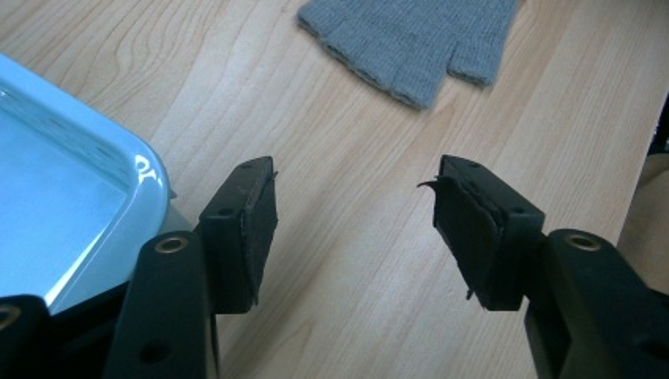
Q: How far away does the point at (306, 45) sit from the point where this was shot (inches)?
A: Approximately 8 inches.
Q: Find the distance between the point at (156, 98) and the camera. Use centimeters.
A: Approximately 17 centimeters.
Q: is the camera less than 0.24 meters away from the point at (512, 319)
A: Yep.
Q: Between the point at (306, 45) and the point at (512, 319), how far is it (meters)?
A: Approximately 0.18 meters.
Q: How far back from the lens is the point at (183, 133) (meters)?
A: Approximately 0.17 meters.
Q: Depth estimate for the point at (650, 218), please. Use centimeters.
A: Approximately 22 centimeters.
